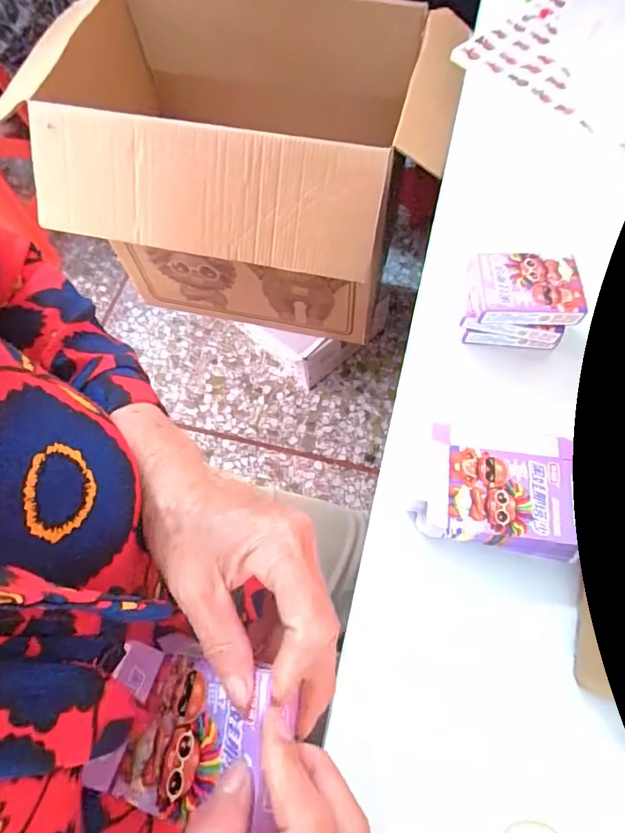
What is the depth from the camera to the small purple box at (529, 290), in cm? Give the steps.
Edge pixels: (470, 291), (585, 295)
True size across the line of sight ≈ 10.3 cm
Size in the image = sqrt((585 - 470)^2 + (295 - 291)^2) = 115 px
Focal length ≈ 480 px
Distance from the camera = focal length * true size / size in the image = 480 * 10.3 / 115 = 43.0 cm
